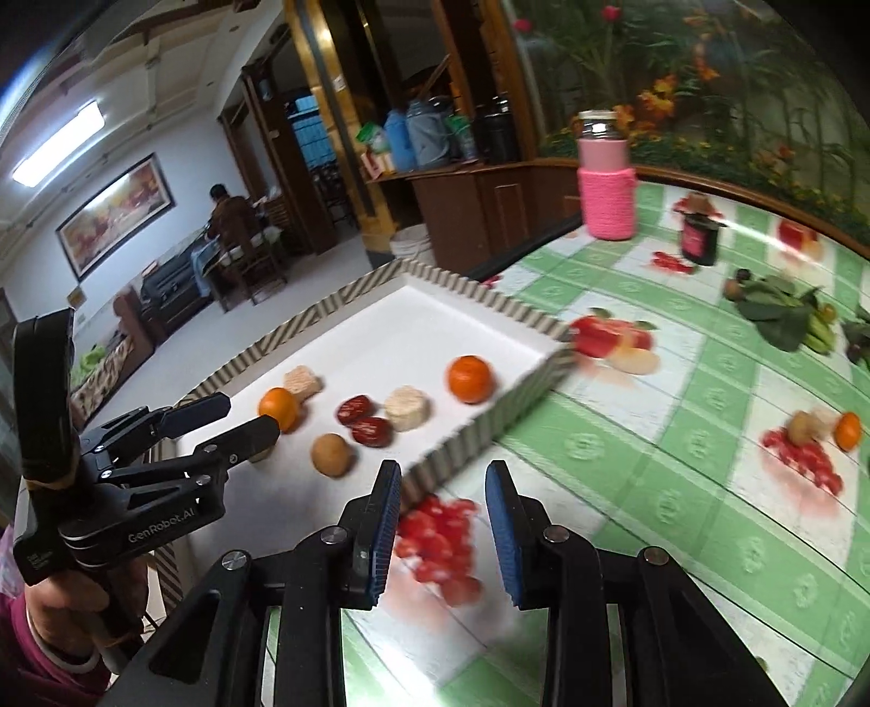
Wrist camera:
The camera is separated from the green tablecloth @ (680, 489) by 15.3 cm.
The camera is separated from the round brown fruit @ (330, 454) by 20.1 cm.
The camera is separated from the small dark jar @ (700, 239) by 28.7 cm.
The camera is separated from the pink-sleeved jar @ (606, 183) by 33.3 cm.
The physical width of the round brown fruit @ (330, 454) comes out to 3.0 cm.
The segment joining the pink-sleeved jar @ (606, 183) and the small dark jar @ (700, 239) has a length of 14.1 cm.
